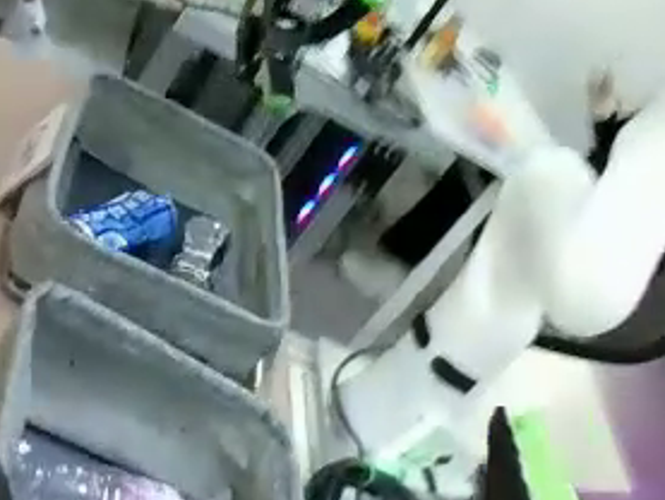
How far is the point at column 195, row 174 from me, looking through this camera? approx. 89.9 cm
Please compute the straight-line distance between the point at column 325, row 359 and the point at column 476, row 133. approx. 111.1 cm
Tell me by how much the point at column 476, row 133 is farther from the camera than the point at column 546, row 393. approx. 86.0 cm
which is deeper the point at column 92, row 80 or the point at column 128, row 25 the point at column 128, row 25
The point at column 474, row 56 is how far from the camera? approx. 256.6 cm
the depth at the point at column 325, row 359? approx. 108.9 cm
Now find how far the point at column 128, row 25 is from the point at column 195, row 174. approx. 152.6 cm
